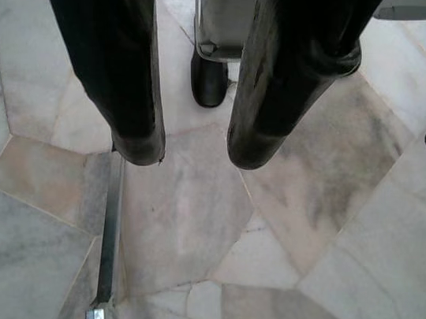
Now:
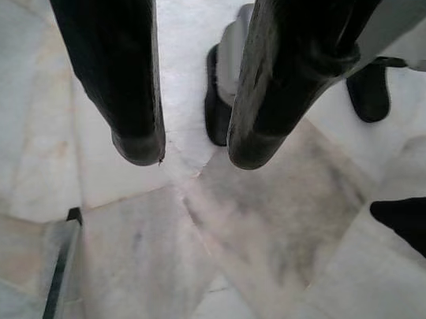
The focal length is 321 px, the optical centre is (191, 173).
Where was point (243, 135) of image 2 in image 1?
on the gripper
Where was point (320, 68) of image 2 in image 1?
on the gripper
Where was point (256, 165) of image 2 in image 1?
on the gripper
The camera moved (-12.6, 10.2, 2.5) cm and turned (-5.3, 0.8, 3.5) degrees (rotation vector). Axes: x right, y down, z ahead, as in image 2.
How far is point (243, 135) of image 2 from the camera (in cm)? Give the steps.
Same point in image 1: it moves with the camera, so can't triangulate
Depth by eye ≈ 8.6 cm
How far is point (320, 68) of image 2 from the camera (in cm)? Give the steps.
Same point in image 1: it moves with the camera, so can't triangulate
Depth by eye ≈ 5.8 cm
